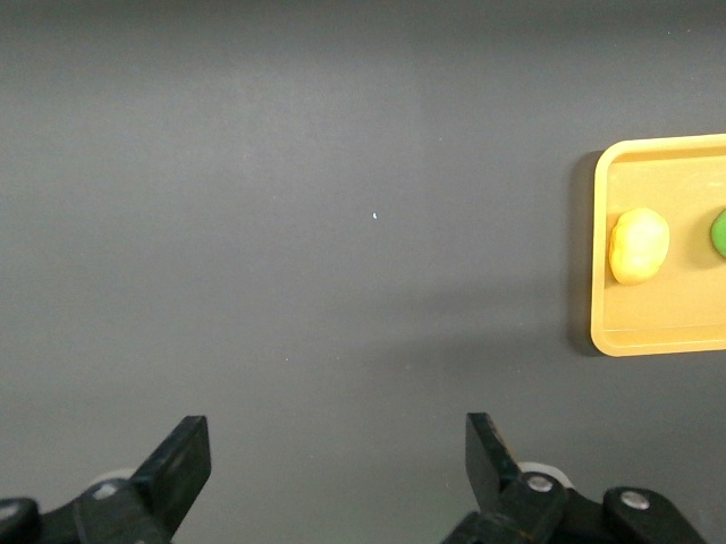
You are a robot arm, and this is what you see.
### Range to the tray at pixel (657, 334)? I need it in cm.
~55.2 cm

### Check whether the distance from the camera to the spot at (170, 184) exceeds 120 cm. Reply YES or NO.
NO

### i need the depth for the spot at (448, 117)
I need it in cm.
~51.9 cm

### depth of the spot at (142, 164)
I need it in cm.
~52.8 cm

